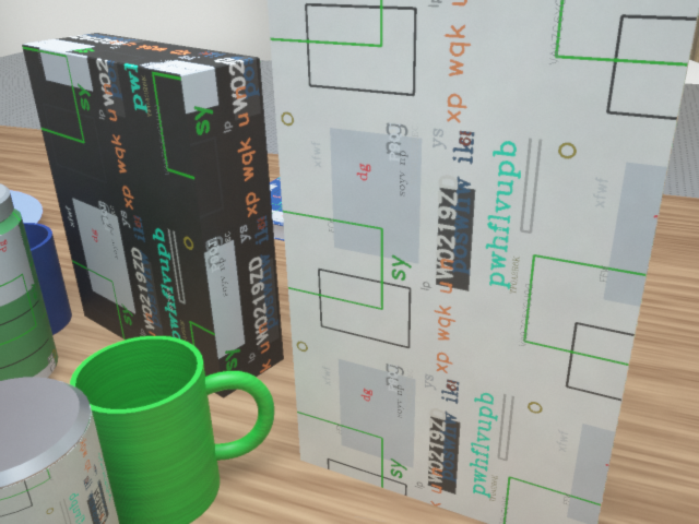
The box at pixel x=164, y=191 sits 43.8 centimeters from the camera.
Pixel x=429, y=389 sits 36.0 centimeters from the camera.
Pixel x=91, y=257 sits 54.0 centimeters from the camera.
The mug at pixel x=166, y=433 sits 35.6 centimeters from the camera.
Pixel x=338, y=436 sits 40.6 centimeters from the camera.
